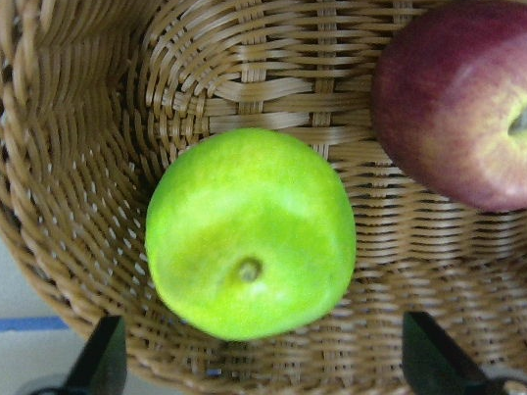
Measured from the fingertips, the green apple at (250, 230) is 0.037 m away.
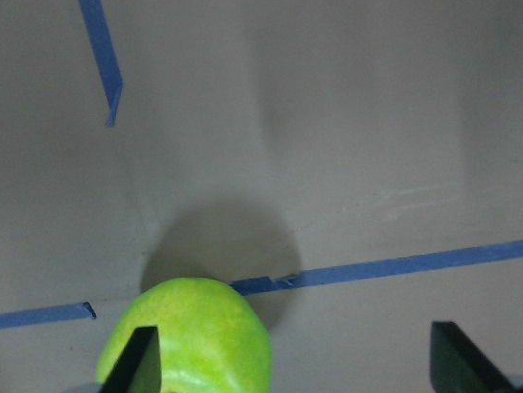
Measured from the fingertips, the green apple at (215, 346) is 0.042 m away.
